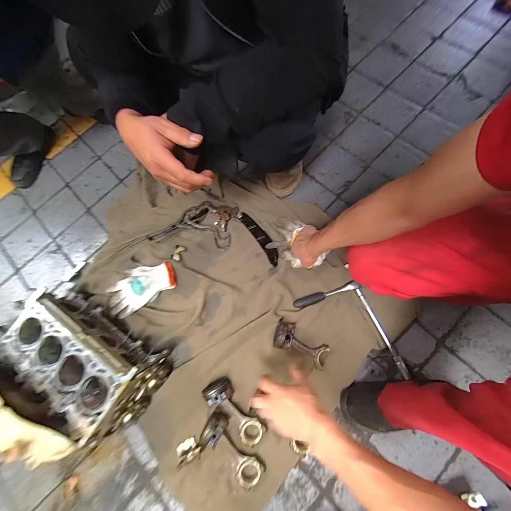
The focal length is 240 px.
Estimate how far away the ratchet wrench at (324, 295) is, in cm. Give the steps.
Edges: (293, 306), (358, 283)
True size across the line of sight ≈ 19.8 cm
Apparent size = √((358 − 293)² + (306 − 283)²) = 69 px
Distance = focal length × true size / apparent size = 240 × 19.8 / 69 = 68.9 cm
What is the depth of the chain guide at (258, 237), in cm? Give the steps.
Edges: (240, 212), (277, 264)
True size across the line of sight ≈ 20.8 cm
Apparent size = √((277 − 240)² + (264 − 212)²) = 64 px
Distance = focal length × true size / apparent size = 240 × 20.8 / 64 = 78.0 cm
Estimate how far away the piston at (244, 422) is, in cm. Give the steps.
Edges: (210, 382), (258, 443)
True size across the line of sight ≈ 19.6 cm
Apparent size = √((258 − 210)² + (443 − 382)²) = 78 px
Distance = focal length × true size / apparent size = 240 × 19.6 / 78 = 60.3 cm
